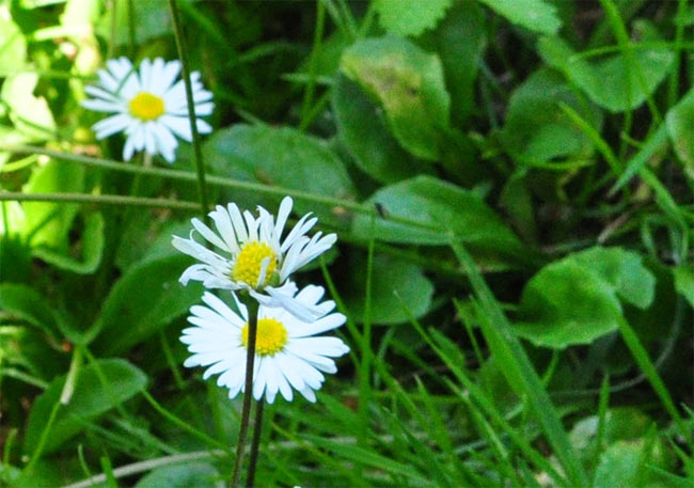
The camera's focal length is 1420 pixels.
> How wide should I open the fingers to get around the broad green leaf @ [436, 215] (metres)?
0.012 metres.
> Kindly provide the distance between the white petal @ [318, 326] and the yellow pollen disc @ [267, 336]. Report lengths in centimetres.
0.7 centimetres.
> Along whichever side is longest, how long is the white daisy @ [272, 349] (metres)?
0.023 metres.
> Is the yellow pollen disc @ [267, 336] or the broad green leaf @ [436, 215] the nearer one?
The yellow pollen disc.
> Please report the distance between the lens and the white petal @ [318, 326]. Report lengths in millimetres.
197 millimetres.
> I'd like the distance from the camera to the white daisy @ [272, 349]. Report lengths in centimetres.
19.7 centimetres.
